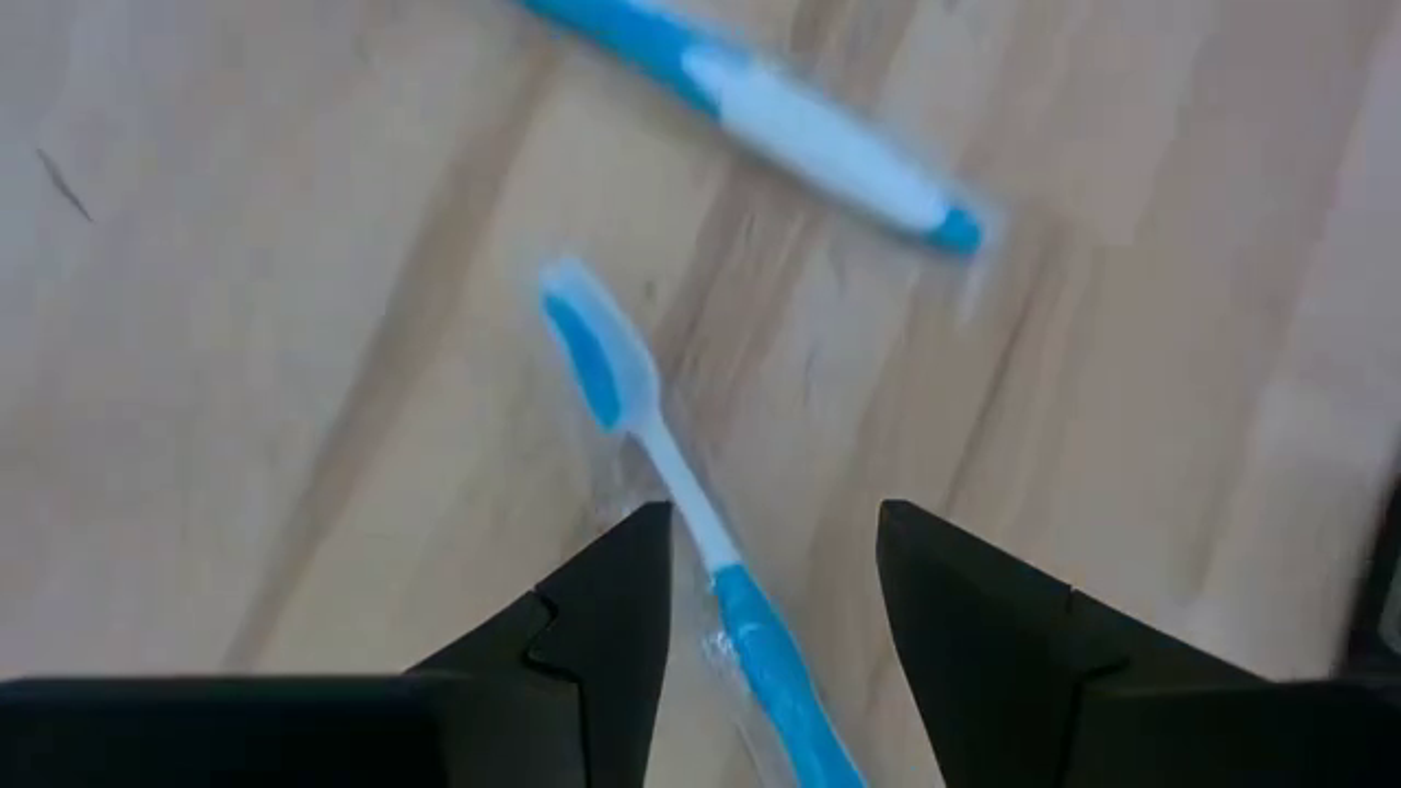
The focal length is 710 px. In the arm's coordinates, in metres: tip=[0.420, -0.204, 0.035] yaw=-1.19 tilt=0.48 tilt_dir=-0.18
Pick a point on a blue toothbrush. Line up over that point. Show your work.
Blue toothbrush: pixel (668, 469)
Spot straight below the gripper: (711, 504)
Gap right in the image: about -0.009 m
Gap up in the image: about 0.008 m
Image right, in the arm's axes = (cos(yaw), sin(yaw)) = (cos(-1.19), sin(-1.19)) = (0.372, -0.928)
Image up, in the arm's axes = (-sin(yaw), cos(yaw)) = (0.928, 0.372)
Move = gap right * image right + gap up * image up = -0.009 * (0.372, -0.928) + 0.008 * (0.928, 0.372) = (0.004, 0.011) m
New position = tip + move = (0.420, -0.204) + (0.004, 0.011) = (0.424, -0.193) m
Length of the move = sqrt(0.004^2 + 0.011^2) = 0.012 m
Already lined up (within 0.02 m)? 0.012 < 0.02, so yes
